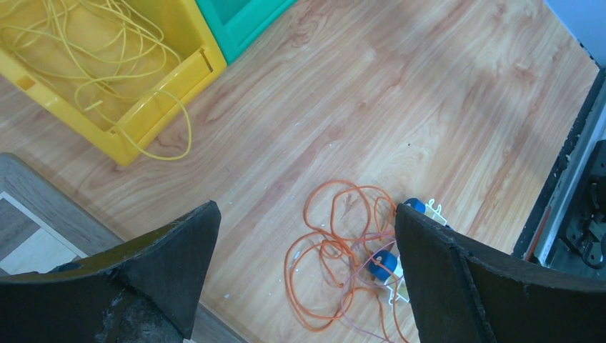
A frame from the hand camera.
fingers to the yellow bin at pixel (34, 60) how far
[A] 440 millimetres
[B] 257 millimetres
=> B
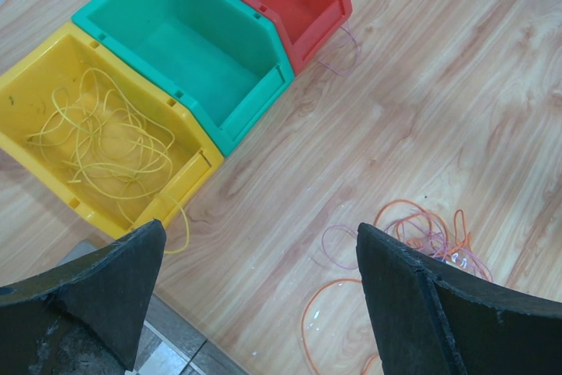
fingers to the yellow bin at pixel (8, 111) how far
[A] 276 millimetres
[B] 195 millimetres
=> A
